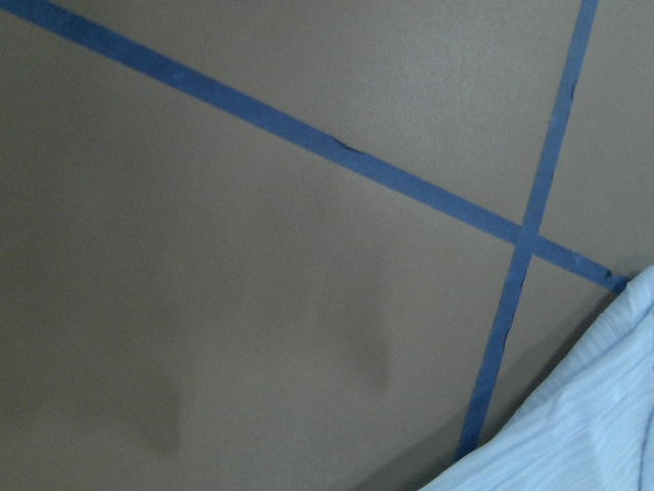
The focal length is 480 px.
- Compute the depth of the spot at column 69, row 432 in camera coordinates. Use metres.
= 0.159
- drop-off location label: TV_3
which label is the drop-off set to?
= TV_3
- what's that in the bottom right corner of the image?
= It's a piece of pale, ribbed-looking fabric with folds.
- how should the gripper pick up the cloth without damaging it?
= pinch a fold gently
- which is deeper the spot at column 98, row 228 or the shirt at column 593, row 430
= shirt at column 593, row 430
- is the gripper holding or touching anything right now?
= nothing that can be seen
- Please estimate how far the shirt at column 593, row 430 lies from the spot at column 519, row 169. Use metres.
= 0.125
